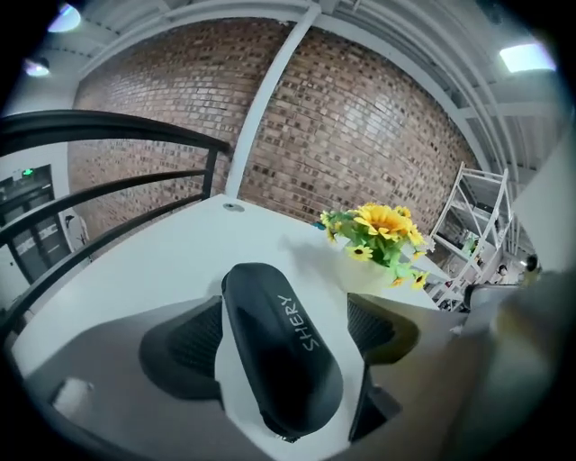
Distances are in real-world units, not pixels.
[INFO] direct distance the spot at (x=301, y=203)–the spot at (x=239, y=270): 40 in
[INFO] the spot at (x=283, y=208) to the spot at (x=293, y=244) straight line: 33 in
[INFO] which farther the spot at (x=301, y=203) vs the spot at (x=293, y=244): the spot at (x=301, y=203)
